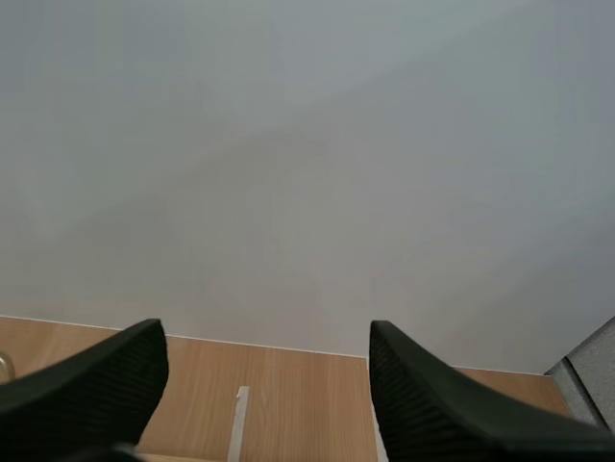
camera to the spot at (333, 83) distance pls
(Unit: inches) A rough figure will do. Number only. 10
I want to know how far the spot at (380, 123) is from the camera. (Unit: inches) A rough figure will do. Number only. 11
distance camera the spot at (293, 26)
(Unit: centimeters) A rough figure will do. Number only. 24
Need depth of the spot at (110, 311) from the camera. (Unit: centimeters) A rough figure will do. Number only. 45
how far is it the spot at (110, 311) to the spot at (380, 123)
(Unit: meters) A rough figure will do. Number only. 0.39
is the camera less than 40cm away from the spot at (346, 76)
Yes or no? Yes
